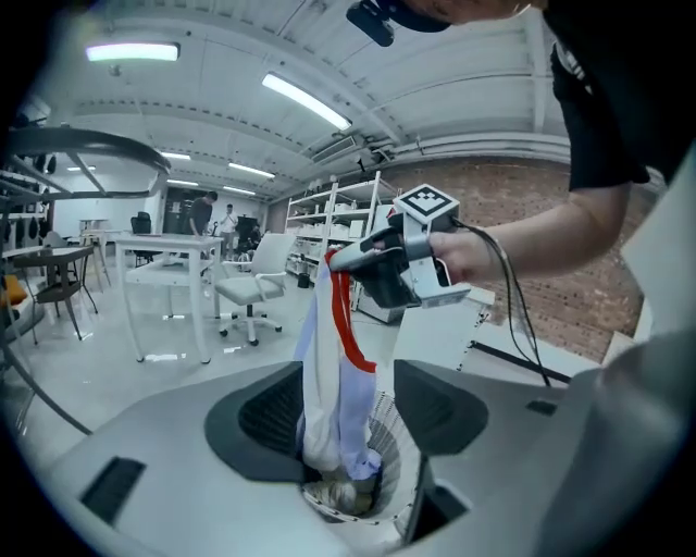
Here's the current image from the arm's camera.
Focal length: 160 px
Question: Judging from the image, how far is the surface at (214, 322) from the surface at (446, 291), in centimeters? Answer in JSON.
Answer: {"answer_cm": 186.5}

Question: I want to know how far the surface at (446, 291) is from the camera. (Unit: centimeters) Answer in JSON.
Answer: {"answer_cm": 15.9}

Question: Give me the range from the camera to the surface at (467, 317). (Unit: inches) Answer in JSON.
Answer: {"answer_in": 32.6}

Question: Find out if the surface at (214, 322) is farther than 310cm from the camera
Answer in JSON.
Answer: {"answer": false}

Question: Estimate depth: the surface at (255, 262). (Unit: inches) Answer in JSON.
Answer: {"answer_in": 57.4}

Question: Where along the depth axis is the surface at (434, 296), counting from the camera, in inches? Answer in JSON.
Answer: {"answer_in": 6.4}

